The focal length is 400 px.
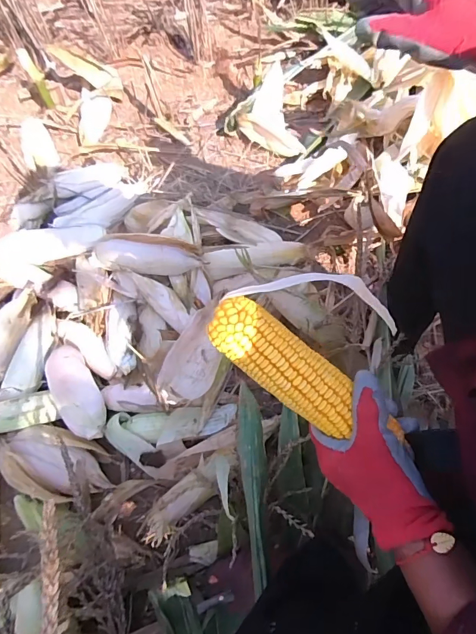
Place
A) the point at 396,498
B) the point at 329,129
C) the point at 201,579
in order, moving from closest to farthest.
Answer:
the point at 396,498 < the point at 201,579 < the point at 329,129

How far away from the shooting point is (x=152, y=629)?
1.758 feet

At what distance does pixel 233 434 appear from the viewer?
25.81 inches

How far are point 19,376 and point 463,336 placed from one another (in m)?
0.794

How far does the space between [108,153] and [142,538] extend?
99.3 centimetres

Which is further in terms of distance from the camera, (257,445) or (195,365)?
(195,365)

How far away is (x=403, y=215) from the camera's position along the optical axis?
0.758 m

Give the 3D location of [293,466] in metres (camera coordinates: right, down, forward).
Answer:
(0.091, 0.241, 0.616)

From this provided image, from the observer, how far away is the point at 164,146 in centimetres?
116.7

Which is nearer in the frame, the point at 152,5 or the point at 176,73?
the point at 176,73

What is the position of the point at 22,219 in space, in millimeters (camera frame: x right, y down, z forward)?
(-505, -227, 1010)

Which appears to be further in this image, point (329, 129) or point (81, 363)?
point (329, 129)

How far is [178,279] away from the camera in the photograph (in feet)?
2.625

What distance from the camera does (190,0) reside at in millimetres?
1325

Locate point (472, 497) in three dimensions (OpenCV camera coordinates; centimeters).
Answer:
(17.4, 13.5, 27.3)

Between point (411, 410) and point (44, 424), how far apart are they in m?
0.665

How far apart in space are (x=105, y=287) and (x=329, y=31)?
3.291ft

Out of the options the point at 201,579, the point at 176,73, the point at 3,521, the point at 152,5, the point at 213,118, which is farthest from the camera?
the point at 152,5

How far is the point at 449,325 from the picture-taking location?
1.885 feet

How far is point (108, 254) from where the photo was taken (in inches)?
31.95

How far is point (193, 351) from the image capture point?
2.423 ft

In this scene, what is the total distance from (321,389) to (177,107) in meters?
1.193

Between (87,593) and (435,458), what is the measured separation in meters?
0.460
